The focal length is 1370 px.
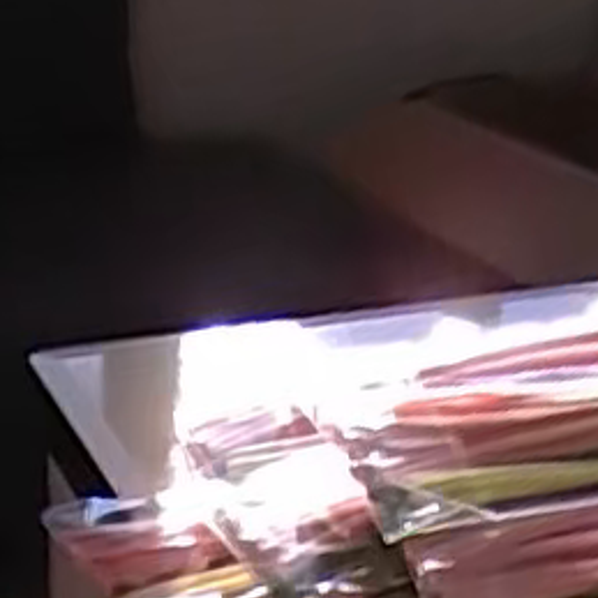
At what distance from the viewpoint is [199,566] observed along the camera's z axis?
2.246 ft

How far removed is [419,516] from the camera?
0.582m

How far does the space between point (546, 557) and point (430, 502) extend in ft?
0.194

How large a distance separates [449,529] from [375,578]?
0.129 feet

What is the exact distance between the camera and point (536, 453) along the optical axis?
2.092ft

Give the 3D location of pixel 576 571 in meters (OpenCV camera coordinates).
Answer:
(0.123, 0.121, 0.597)

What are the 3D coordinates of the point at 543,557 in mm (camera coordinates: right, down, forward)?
(108, 114, 597)

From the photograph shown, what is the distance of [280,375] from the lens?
3.758ft

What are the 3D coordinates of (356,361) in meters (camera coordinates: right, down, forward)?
(0.048, 0.052, 1.130)

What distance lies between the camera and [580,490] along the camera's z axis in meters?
0.633

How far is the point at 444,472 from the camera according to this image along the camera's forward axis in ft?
2.005

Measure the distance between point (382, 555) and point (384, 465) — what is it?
0.045m

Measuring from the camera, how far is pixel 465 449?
2.051ft

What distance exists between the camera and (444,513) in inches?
23.21

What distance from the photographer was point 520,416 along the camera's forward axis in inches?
25.46
